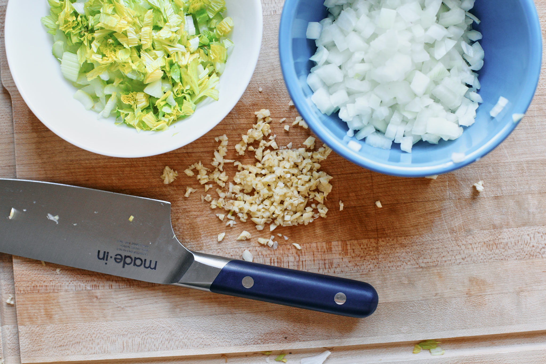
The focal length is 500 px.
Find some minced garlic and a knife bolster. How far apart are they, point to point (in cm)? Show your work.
Minced garlic: at (269, 179), depth ≈ 30.6 cm
Knife bolster: at (202, 271), depth ≈ 30.0 cm
Gap in the image plane ≈ 6.9 cm
Depth gap = 30.6 - 30.0 = 0.6 cm
Straight-line distance = √(gap in the image plane² + depth gap²) = √(6.9² + 0.6²) = 6.9 cm
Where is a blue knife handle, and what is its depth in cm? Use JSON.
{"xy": [295, 288], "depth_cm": 29.7}
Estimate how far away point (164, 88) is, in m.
0.280
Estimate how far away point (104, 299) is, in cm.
31.8
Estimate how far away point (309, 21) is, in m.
0.265
